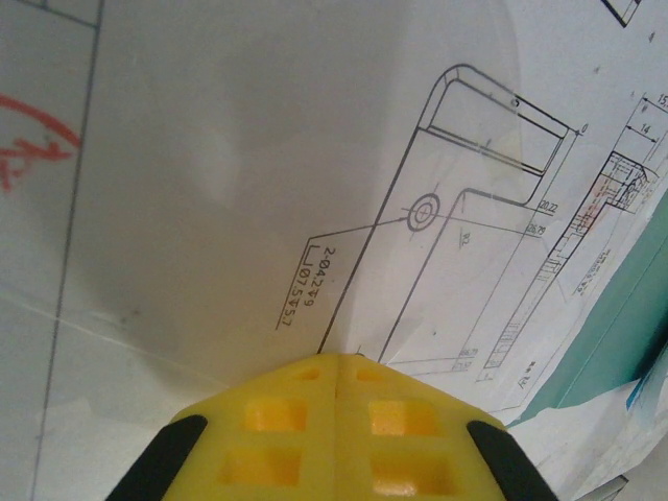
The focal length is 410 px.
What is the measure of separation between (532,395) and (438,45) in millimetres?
174

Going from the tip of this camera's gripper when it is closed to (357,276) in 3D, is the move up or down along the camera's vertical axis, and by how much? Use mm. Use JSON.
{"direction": "up", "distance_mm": 23}

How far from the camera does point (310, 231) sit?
0.267 feet

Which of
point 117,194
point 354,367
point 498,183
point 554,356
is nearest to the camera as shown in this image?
point 117,194

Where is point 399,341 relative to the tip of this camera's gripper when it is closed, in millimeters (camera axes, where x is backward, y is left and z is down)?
(-19, -18, -4)

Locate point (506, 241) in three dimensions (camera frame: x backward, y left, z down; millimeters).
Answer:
(-119, -51, -2)

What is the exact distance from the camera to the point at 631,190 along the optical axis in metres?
0.143

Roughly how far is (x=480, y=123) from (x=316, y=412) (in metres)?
0.069

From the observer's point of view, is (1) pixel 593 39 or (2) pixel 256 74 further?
(1) pixel 593 39

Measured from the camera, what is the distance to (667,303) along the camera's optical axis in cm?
23.1

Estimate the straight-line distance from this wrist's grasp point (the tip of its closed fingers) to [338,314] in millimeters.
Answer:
14

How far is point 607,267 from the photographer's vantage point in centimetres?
16.5

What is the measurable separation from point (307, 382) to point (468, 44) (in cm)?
7.1

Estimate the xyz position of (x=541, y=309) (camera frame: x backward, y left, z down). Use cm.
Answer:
(-15.1, -7.8, 2.3)

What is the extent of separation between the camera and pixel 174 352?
3.12 inches

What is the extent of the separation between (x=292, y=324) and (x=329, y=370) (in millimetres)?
15

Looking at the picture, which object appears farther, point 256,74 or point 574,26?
point 574,26

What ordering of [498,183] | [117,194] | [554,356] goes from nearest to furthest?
[117,194] → [498,183] → [554,356]

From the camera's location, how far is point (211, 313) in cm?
7.9

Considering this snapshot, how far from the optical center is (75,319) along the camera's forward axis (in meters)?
0.066

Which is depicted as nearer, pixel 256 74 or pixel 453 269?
pixel 256 74

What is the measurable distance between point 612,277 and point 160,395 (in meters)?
0.179

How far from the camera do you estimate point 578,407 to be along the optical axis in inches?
9.50

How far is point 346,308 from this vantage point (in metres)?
0.098

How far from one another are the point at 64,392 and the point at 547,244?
13.3 centimetres

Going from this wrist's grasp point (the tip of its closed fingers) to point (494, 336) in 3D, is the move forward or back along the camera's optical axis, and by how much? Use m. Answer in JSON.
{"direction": "forward", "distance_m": 0.047}

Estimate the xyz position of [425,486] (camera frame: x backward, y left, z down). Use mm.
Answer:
(-60, -14, 35)
